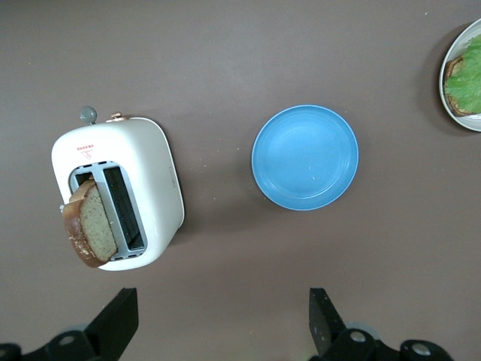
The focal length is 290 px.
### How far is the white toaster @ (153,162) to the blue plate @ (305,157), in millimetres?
277 mm

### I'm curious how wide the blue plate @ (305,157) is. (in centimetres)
19.9 cm

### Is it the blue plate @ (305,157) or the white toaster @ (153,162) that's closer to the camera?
The white toaster

